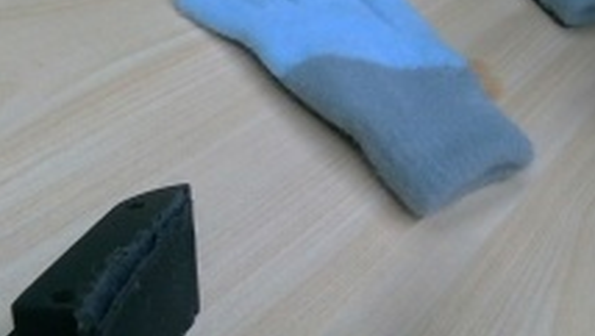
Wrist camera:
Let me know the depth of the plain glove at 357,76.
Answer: About 0.195 metres.
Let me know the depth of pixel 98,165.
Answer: About 0.172 metres.
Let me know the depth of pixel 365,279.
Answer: About 0.166 metres.
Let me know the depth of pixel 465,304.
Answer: About 0.167 metres.
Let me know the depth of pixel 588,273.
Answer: About 0.184 metres.
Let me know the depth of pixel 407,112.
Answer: About 0.188 metres.
